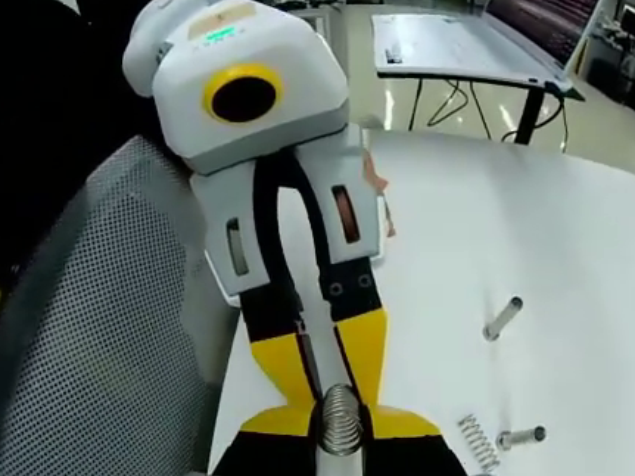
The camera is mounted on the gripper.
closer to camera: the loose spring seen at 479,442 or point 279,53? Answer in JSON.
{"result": "point 279,53"}
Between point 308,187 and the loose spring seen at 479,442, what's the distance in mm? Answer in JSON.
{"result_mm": 227}
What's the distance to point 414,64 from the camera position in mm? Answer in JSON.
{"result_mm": 317}
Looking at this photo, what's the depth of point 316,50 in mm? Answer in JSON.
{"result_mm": 94}
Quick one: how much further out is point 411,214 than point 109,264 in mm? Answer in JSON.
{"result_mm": 144}
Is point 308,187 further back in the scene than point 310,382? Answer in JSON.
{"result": true}
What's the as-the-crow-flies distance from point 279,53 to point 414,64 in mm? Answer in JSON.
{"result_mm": 300}
